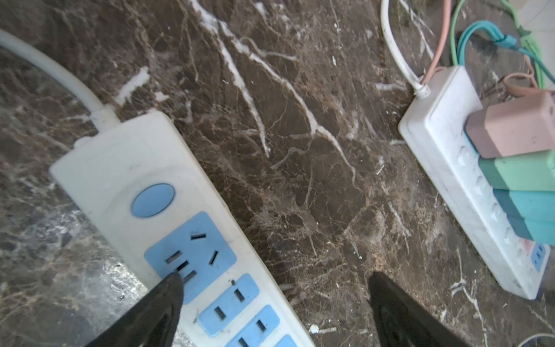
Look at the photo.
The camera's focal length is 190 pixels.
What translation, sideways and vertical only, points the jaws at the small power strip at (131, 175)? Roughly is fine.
Shift 3 inches to the left and 2 inches up.
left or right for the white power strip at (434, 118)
I'm going with right.
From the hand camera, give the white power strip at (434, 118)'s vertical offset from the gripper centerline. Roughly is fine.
It's 2 inches up.
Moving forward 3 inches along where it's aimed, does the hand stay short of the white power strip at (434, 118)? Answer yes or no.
yes
